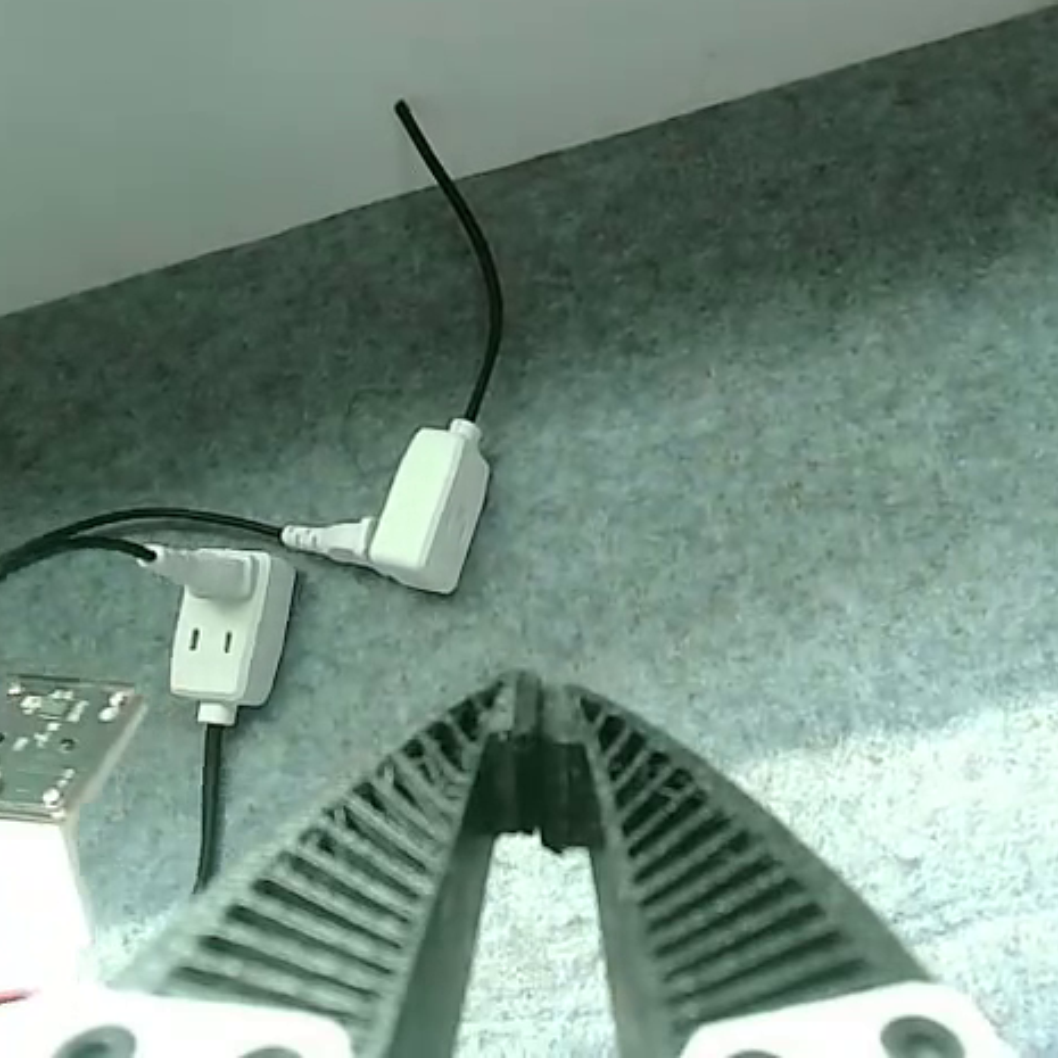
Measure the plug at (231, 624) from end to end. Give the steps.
True span ≈ 5.6 cm
Endpoints: (219, 722), (241, 551)
Span in the image = √((241 − 219)² + (722 − 551)²) = 172 px
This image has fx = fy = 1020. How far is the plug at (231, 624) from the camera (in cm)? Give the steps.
Distance from the camera = focal length × true span / span in the image = 1020 × 5.6 / 172 = 33.2 cm
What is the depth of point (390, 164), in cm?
39.7
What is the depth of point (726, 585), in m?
0.329
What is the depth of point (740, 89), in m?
0.400
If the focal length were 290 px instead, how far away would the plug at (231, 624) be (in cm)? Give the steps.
Distance from the camera = focal length × true span / span in the image = 290 × 5.6 / 172 = 9.4 cm
